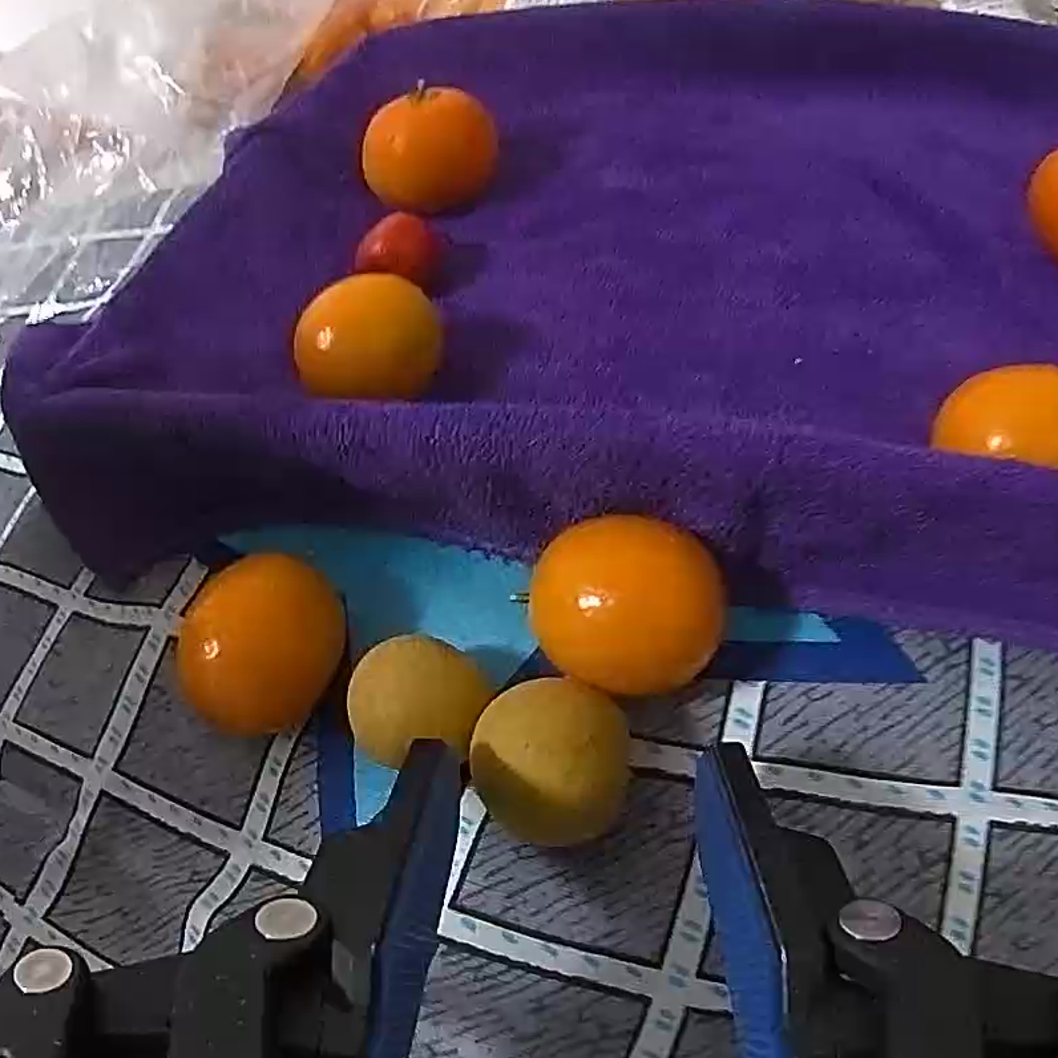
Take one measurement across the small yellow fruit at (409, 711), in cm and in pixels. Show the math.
Real size ≈ 2.4 cm
Edges: (385, 766), (442, 640)
Size in the image = √((442 − 385)² + (766 − 640)²) = 138 px
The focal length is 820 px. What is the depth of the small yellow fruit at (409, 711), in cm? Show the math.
Depth = focal length × real size / size in the image = 820 × 2.4 / 138 = 14.3 cm
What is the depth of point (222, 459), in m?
0.161
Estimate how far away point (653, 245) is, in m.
0.209
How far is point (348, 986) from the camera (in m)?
0.070
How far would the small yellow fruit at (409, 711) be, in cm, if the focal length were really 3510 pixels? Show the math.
Depth = focal length × real size / size in the image = 3510 × 2.4 / 138 = 61.0 cm
